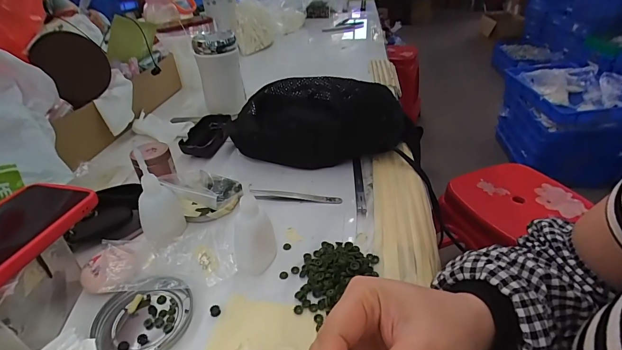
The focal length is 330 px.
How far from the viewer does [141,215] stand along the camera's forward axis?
1.134ft

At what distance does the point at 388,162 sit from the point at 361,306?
303 millimetres

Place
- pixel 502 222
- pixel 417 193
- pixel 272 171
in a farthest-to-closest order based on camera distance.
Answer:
pixel 502 222
pixel 272 171
pixel 417 193

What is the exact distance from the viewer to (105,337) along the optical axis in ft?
0.908

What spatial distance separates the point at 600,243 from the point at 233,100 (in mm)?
563

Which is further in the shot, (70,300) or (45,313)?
(70,300)

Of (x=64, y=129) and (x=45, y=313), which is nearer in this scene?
(x=45, y=313)

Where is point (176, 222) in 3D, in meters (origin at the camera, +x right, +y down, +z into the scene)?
(-0.150, 0.053, 0.372)

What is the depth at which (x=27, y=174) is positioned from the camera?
387 millimetres

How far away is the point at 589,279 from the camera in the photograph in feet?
0.952

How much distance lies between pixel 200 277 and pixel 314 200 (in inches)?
6.22

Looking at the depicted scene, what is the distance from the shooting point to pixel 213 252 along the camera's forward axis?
34.6 centimetres

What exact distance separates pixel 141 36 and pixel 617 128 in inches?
73.46

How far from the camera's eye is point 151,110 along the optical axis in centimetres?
82.1

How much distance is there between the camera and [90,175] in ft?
1.567

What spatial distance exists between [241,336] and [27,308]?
6.38 inches

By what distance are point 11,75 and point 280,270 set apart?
39.2 cm

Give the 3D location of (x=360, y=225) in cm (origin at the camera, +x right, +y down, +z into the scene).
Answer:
(5.6, 5.7, 37.8)

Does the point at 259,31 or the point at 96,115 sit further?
the point at 259,31

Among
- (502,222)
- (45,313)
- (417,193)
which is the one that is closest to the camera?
(45,313)

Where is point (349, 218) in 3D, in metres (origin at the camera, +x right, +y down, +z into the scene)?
(0.045, 0.051, 0.390)

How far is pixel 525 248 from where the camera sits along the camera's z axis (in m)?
0.338

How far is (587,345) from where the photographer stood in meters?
0.221
